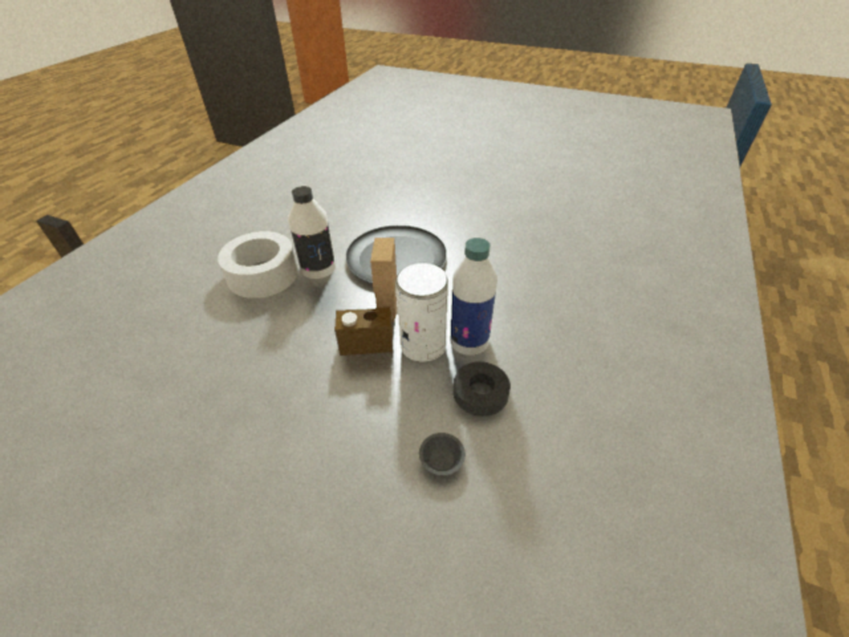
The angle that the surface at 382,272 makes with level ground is 90°.
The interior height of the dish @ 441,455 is 1.2 cm.
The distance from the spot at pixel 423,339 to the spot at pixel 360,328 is 8.5 cm.
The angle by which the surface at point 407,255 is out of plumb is 90°.
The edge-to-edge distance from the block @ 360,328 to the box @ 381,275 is 2.1 cm.
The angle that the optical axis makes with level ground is 44°.
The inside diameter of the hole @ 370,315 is 1.9 cm.
